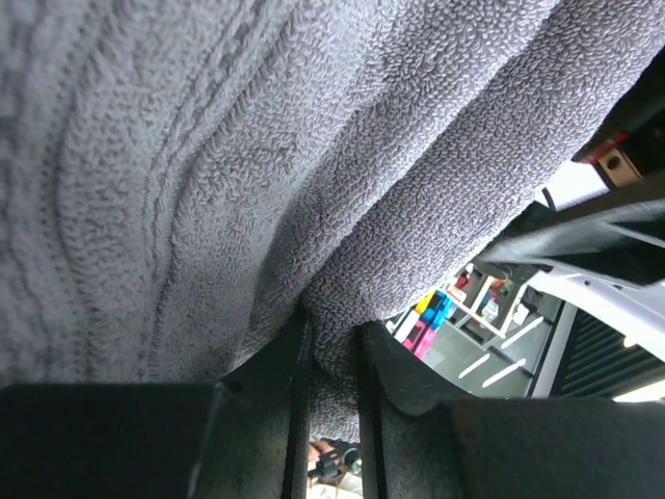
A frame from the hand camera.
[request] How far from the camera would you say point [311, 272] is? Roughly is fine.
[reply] It's about 12 centimetres away.
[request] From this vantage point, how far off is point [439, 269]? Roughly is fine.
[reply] It's 12 centimetres away.
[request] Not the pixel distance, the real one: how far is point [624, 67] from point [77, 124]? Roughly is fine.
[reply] roughly 12 centimetres
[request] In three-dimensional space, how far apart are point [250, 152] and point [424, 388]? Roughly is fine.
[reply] Close to 6 centimetres.
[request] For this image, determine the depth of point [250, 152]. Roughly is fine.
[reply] Roughly 8 centimetres.
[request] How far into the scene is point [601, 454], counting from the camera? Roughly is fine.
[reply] It's 3 centimetres away.
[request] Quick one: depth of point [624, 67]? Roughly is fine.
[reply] About 10 centimetres.
